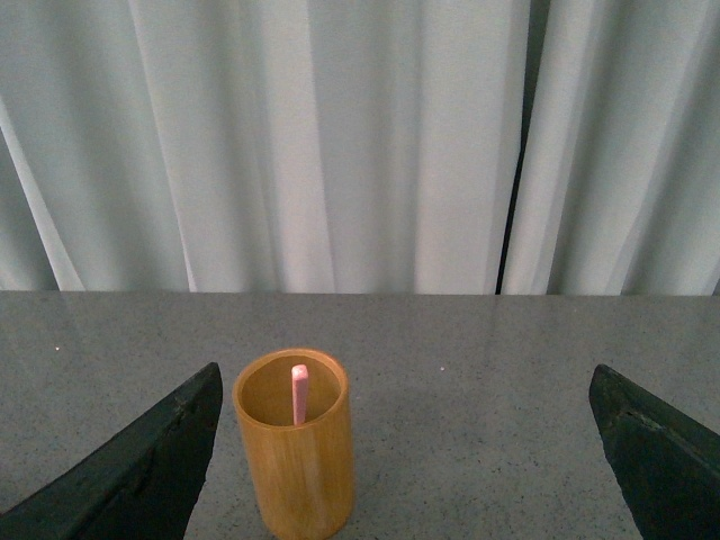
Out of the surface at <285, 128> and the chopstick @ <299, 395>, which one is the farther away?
the surface at <285, 128>
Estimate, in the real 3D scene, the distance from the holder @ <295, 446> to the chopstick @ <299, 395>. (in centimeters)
approx. 7.0 cm
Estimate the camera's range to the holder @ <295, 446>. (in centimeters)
approx. 29.0 cm
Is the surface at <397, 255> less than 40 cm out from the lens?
nope
